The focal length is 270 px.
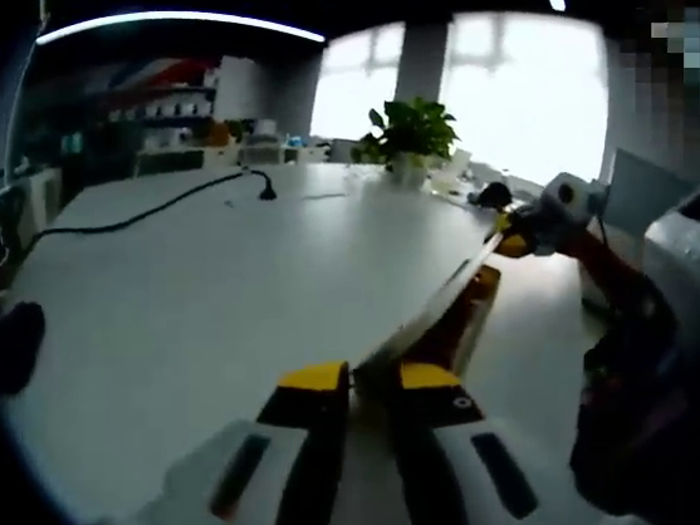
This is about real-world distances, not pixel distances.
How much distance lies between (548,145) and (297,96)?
14.053 ft

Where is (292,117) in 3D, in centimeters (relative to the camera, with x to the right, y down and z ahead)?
(-114.8, -272.2, 437.7)

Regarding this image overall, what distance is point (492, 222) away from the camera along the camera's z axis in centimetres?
64.1

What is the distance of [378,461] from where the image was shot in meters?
0.11

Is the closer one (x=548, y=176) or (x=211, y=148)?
(x=548, y=176)

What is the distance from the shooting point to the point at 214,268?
269 millimetres

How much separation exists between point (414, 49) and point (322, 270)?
3451 mm

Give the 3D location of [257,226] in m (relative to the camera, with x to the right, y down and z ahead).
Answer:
(-0.149, -0.055, 0.399)

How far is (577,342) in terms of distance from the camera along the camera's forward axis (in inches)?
7.75

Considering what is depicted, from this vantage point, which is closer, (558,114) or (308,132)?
(558,114)

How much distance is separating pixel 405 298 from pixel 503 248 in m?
0.13

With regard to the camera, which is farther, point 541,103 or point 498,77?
point 498,77

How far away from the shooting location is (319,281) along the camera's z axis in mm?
275

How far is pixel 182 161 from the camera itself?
2.66 metres

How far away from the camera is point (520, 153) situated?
1924 mm

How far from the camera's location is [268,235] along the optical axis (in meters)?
0.37

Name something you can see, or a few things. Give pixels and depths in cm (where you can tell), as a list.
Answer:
- windows [464, 86]
- curved ceiling light strip [175, 15]
- white table [238, 274]: 26.4 cm

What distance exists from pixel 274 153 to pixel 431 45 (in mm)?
2297
